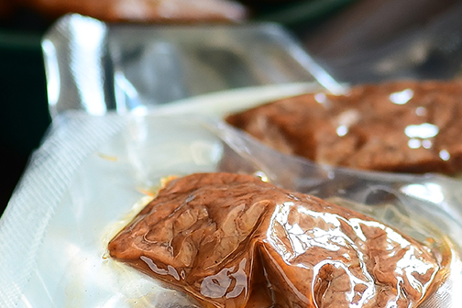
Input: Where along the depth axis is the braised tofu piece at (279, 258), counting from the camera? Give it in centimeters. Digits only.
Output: 24.7
